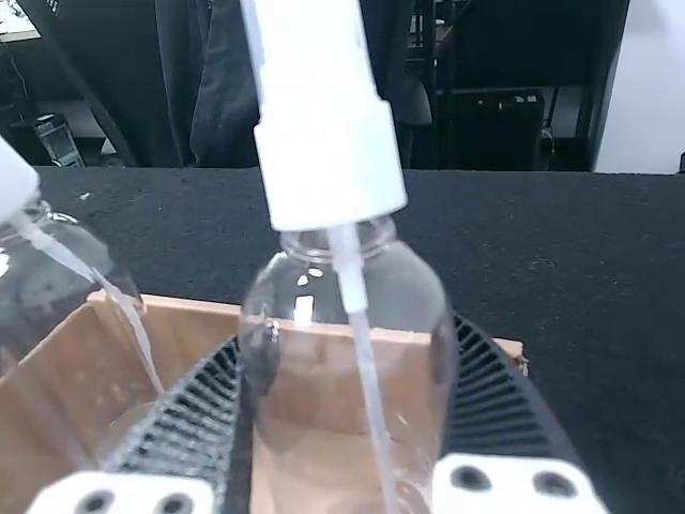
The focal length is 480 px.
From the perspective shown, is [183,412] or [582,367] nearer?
[183,412]

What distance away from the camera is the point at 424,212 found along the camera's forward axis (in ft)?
0.90

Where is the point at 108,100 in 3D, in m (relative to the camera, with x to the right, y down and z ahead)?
(-0.283, -0.187, 0.606)

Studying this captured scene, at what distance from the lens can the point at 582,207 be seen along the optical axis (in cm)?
25.8

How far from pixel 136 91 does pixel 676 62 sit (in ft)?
4.35

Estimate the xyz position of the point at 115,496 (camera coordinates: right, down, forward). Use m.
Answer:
(-0.034, 0.037, 0.074)

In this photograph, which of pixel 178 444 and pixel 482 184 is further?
pixel 482 184

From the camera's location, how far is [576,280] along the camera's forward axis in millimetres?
217

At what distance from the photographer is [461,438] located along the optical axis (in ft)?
0.29

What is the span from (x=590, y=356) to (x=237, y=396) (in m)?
0.14

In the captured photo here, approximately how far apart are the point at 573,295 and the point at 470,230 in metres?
0.06

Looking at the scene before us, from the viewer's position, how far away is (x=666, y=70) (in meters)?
1.26

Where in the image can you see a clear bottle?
[339, 312]

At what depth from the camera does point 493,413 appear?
91 mm

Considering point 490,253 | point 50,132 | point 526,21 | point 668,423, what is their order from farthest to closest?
point 50,132, point 526,21, point 490,253, point 668,423

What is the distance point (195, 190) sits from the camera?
1.077ft

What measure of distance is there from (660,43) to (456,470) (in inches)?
59.43

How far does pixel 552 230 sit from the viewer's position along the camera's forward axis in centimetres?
24.6
